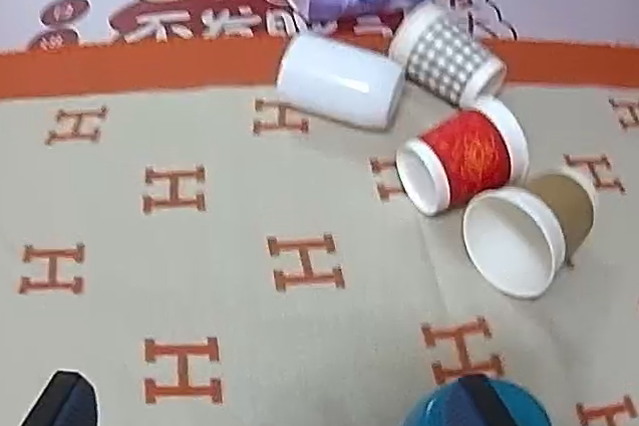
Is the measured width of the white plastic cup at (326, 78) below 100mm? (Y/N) Y
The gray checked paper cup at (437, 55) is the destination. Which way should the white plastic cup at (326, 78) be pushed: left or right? right
